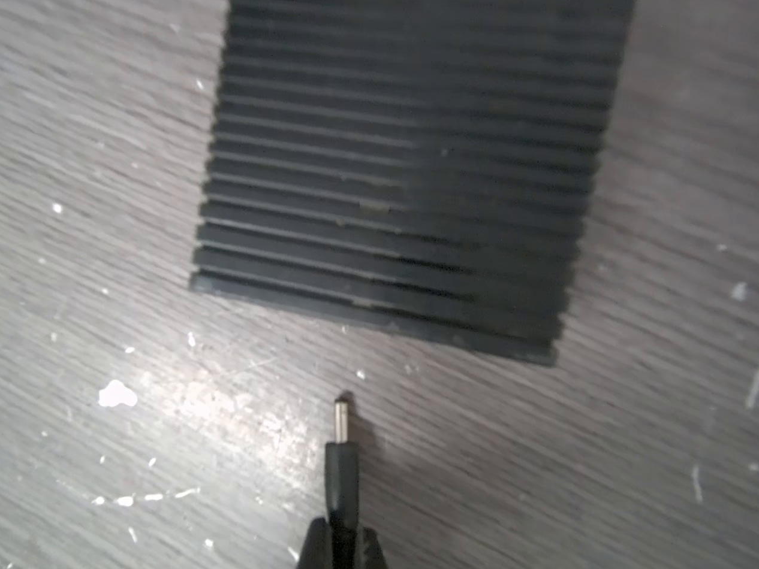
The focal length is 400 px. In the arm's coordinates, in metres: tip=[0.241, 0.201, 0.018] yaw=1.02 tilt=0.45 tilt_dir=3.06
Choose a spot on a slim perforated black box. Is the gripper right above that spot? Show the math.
Slim perforated black box: at (416, 81)
Going straight down, the gripper lands at: (362, 528)
Offset right in the image: about 0.015 m
Offset up in the image: about 0.089 m
Image right, in the arm's axes = (cos(yaw), sin(yaw)) = (cos(1.02), sin(1.02)) = (0.523, 0.852)
Image up, in the arm's axes = (-sin(yaw), cos(yaw)) = (-0.852, 0.523)
Move = offset right * image right + offset up * image up = 0.015 * (0.523, 0.852) + 0.089 * (-0.852, 0.523) = (-0.068, 0.059) m
Goal = tip + move = (0.241, 0.201) + (-0.068, 0.059) = (0.173, 0.260) m
Distance to move = sqrt((-0.068)^2 + 0.059^2) = 0.090 m
Lined up (within 0.02 m)? 0.090 >= 0.02, so no
